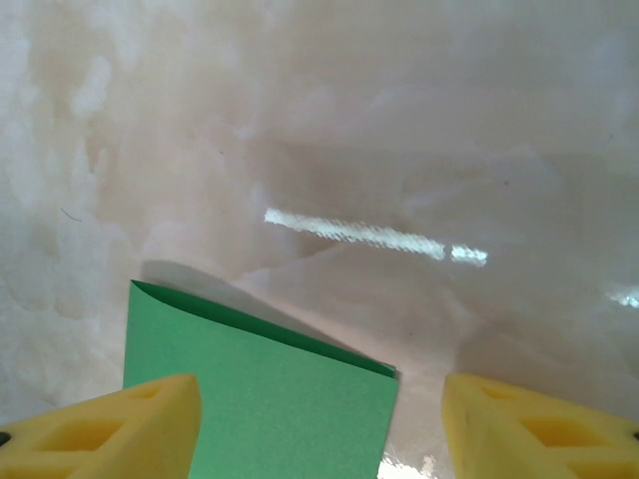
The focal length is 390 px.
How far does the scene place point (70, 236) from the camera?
156mm

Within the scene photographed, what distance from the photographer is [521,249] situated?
8.8 cm

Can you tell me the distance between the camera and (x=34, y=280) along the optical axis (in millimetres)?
170

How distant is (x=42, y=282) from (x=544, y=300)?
18.8cm

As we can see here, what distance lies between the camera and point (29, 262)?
0.558 ft

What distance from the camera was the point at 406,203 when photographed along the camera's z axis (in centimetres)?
9.7

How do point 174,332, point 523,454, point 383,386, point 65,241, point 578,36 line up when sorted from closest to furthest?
point 523,454 → point 578,36 → point 383,386 → point 174,332 → point 65,241

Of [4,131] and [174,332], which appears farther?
[4,131]

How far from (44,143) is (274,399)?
13.7cm

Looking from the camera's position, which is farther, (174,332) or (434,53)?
(174,332)

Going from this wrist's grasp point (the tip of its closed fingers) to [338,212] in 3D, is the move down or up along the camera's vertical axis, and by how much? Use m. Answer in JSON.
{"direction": "up", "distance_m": 0.044}

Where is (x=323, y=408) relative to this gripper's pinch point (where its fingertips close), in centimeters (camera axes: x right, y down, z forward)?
(0.1, 1.2, 1.9)

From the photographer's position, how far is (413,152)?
95 millimetres

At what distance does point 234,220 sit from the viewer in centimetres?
12.0

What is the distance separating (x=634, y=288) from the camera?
79 millimetres

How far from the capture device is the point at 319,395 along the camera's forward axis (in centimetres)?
11.2

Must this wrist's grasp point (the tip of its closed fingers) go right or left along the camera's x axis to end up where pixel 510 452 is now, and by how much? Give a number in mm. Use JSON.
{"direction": "right", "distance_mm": 30}

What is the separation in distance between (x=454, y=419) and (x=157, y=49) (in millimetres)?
138

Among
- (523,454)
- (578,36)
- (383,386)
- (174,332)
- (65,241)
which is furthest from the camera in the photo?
(65,241)

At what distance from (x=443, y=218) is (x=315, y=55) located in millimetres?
55

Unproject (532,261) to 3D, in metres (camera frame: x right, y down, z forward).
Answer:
(0.047, 0.004, 0.087)

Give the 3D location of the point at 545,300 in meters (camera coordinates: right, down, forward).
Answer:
(0.050, 0.013, 0.087)

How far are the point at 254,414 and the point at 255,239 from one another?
0.055 m

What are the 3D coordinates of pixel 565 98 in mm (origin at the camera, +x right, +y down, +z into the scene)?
(51, -30, 81)

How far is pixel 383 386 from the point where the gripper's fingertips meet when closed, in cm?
1.9

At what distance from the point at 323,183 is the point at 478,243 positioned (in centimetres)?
4.2

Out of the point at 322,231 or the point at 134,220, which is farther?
the point at 134,220
